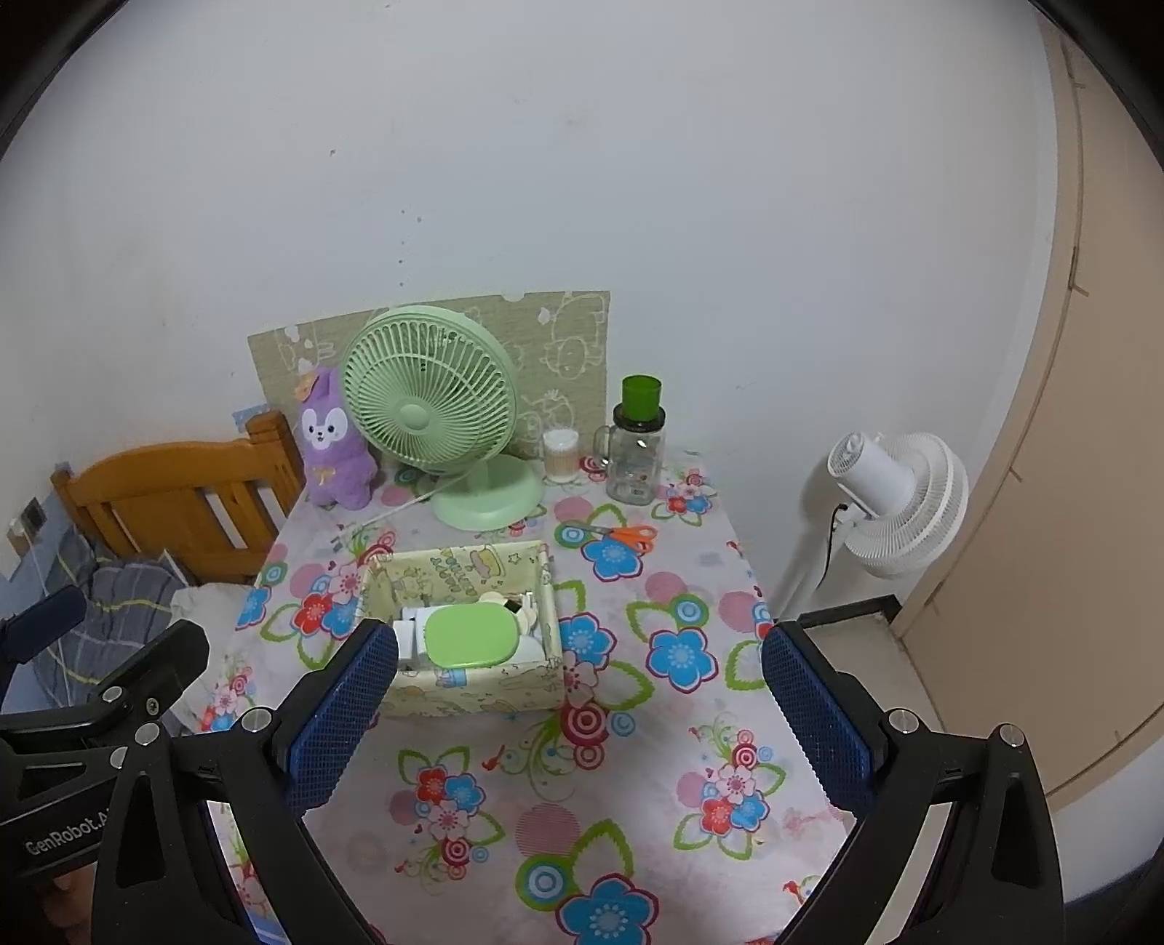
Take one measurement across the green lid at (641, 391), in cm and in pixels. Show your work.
Actual size ~ 6.3 cm
Opposite edges: (640, 422), (642, 374)
Size in the image = sqrt((642 - 640)**2 + (422 - 374)**2) = 48 px
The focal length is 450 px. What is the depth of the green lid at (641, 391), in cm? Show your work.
Distance = focal length * actual size / size in the image = 450 * 6.3 / 48 = 59.1 cm
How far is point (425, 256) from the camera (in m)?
0.539
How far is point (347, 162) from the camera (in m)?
0.425
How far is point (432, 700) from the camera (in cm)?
37.1
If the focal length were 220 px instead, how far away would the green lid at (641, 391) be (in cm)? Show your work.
Distance = focal length * actual size / size in the image = 220 * 6.3 / 48 = 28.9 cm
